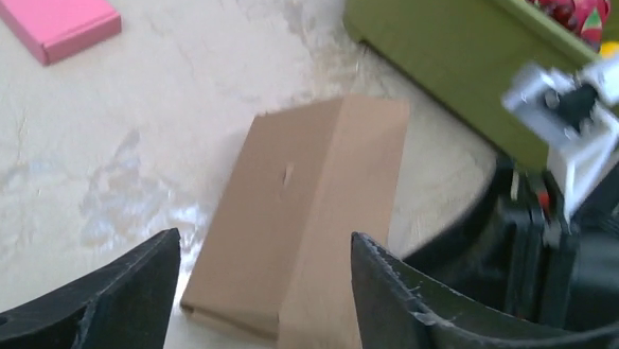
Q1. Is the olive green plastic bin at (422, 3) positioned on the right of my jaws?
A1. Yes

Q2. The paper box at (45, 1) is where the olive green plastic bin at (422, 3) has to end up. Which way does it move, left or right?
A2. left

